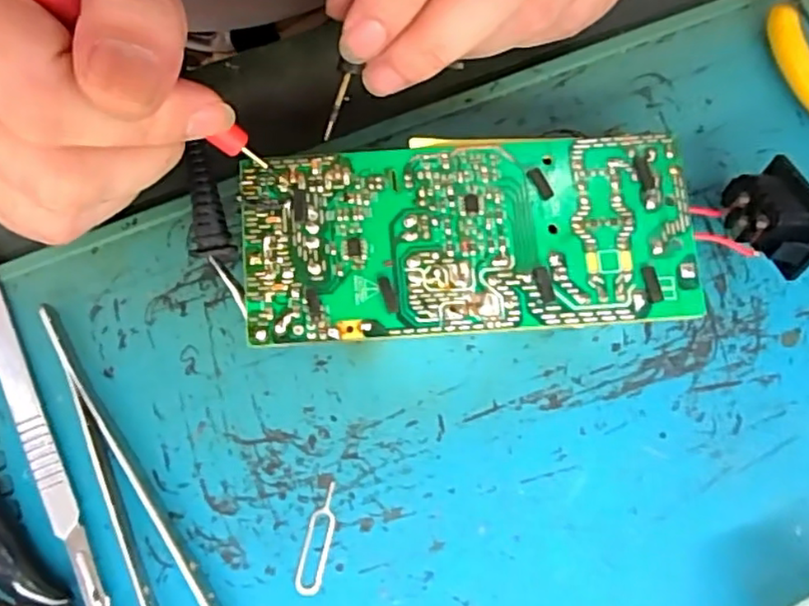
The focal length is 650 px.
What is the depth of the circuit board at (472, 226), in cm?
20.5
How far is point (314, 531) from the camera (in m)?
0.198
